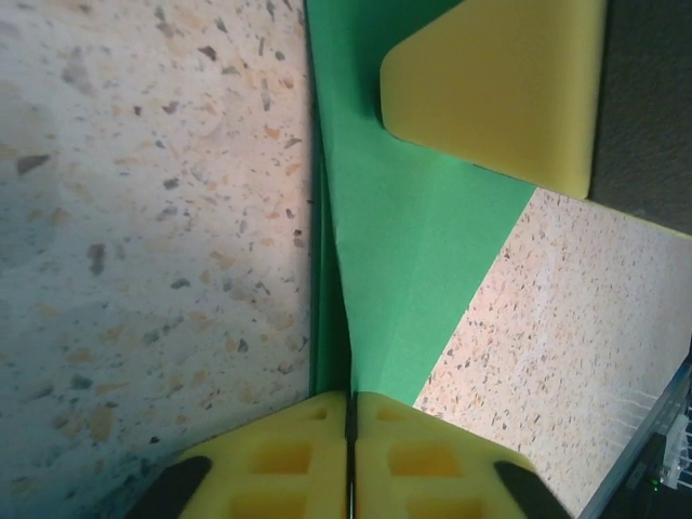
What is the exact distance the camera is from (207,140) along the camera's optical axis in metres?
0.068

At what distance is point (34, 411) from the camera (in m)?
0.056

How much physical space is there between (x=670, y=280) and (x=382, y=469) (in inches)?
16.77

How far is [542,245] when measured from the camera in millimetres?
165

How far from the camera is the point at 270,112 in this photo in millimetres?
75

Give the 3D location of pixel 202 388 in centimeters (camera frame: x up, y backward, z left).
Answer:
(-2.3, -7.3, 2.5)

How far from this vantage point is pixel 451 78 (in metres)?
0.069

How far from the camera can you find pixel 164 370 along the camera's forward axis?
6.8cm

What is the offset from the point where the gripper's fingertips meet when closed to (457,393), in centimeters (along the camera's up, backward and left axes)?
(-0.9, -4.1, -3.5)

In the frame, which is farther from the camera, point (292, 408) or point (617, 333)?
point (617, 333)

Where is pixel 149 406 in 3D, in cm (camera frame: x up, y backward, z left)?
(-2.4, -6.7, 3.1)

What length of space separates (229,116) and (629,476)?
1.410 ft

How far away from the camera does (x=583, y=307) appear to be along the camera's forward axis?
8.33 inches

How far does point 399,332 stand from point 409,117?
5.4 cm

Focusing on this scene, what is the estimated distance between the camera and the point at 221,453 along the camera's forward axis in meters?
0.065

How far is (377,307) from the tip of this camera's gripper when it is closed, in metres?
0.024

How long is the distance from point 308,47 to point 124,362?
63 mm

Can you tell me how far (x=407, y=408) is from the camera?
0.265ft

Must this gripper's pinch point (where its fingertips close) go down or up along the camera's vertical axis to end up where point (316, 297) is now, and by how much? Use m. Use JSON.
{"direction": "up", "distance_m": 0.026}

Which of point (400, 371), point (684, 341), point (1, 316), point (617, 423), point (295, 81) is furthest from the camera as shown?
point (684, 341)

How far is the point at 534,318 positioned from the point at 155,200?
0.502 feet

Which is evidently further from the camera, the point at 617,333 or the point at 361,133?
the point at 617,333

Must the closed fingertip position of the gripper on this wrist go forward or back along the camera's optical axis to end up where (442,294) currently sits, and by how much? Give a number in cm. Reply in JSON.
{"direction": "forward", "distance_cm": 2.6}

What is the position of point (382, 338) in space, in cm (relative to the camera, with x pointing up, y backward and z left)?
(-1.9, -10.1, -0.9)

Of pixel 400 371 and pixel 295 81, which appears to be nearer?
pixel 295 81

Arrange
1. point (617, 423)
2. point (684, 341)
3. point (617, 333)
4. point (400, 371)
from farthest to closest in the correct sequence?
1. point (684, 341)
2. point (617, 423)
3. point (617, 333)
4. point (400, 371)

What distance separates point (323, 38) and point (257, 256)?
0.043 m
